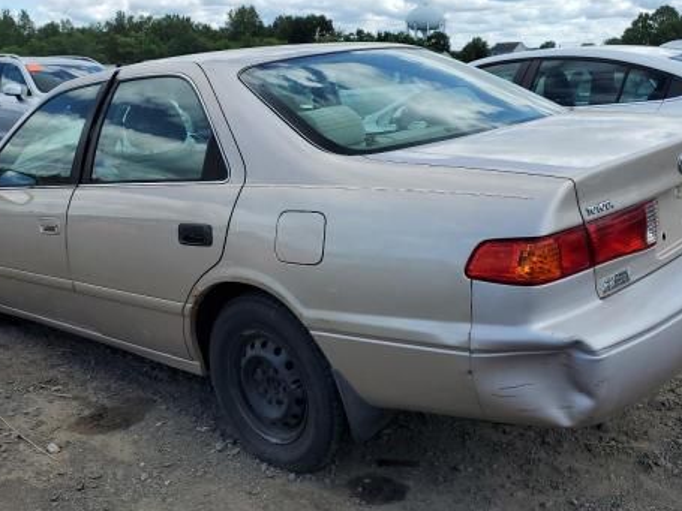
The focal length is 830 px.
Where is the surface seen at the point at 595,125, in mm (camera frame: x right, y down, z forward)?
(987, -505, 3219)

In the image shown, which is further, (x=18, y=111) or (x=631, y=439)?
(x=18, y=111)

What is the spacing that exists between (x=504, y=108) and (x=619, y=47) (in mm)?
3022

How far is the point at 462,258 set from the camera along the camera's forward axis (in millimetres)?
2415

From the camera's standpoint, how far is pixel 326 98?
327 centimetres

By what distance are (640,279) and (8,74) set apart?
10967mm

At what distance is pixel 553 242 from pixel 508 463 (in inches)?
47.9

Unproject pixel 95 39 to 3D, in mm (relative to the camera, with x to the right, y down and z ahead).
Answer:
(-17977, -15775, 60636)

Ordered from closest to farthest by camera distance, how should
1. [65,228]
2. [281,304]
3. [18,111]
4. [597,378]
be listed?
[597,378] → [281,304] → [65,228] → [18,111]

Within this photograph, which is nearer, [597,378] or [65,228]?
[597,378]

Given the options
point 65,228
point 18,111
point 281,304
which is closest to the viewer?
point 281,304

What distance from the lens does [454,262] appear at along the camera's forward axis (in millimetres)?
2426

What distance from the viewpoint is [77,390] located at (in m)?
4.16

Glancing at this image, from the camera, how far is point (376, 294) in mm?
2596

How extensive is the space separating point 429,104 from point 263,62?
713mm

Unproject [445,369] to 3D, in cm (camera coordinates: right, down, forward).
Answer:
(32, 35, 251)

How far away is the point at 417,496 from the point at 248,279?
1013 millimetres

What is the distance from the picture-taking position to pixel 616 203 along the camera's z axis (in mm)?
2539

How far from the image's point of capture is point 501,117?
11.2 ft

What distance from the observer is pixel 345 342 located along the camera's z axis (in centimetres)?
273

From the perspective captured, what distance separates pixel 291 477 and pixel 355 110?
1.45 meters

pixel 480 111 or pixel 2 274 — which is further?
pixel 2 274

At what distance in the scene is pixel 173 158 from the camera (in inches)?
135
